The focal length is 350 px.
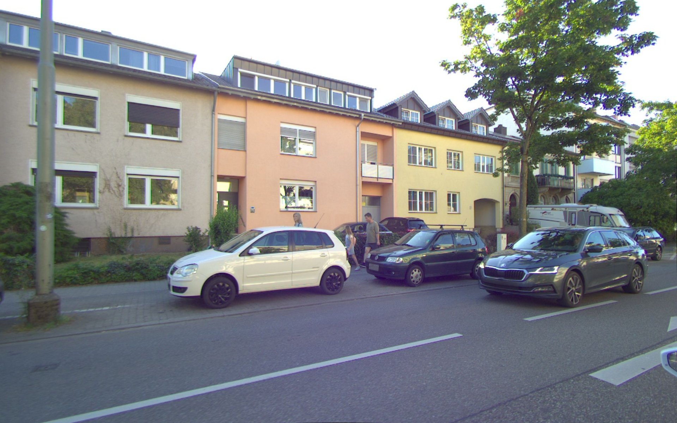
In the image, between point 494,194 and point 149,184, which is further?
point 494,194

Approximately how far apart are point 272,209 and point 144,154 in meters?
6.40

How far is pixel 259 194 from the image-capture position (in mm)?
18243

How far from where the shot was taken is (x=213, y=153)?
1720 centimetres

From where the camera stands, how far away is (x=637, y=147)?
22.2m

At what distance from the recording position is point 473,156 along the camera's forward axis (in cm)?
2712

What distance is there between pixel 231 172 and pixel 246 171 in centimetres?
72

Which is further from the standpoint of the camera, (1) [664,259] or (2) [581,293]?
(1) [664,259]

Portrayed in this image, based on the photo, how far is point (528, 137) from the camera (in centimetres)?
1262

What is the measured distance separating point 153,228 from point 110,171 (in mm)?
2921

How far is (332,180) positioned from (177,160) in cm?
832

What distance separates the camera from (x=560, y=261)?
656 centimetres

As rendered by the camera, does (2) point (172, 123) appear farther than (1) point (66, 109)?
No

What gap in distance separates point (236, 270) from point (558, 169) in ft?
110

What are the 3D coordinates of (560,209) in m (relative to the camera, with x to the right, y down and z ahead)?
(16.39, -0.34, 25.94)

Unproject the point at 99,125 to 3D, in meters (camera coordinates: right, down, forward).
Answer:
(-10.38, -3.65, 14.89)

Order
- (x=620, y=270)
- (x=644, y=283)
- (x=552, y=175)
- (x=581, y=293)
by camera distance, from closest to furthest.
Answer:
(x=581, y=293) < (x=620, y=270) < (x=644, y=283) < (x=552, y=175)

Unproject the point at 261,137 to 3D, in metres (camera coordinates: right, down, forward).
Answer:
(-4.23, -3.90, 18.32)

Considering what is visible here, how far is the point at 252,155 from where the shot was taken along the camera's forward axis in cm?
1814

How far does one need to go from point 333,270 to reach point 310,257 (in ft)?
2.28

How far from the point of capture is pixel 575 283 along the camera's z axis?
660 centimetres

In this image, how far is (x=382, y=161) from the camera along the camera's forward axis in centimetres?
2366

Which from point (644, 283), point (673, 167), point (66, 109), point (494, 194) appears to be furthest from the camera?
point (494, 194)
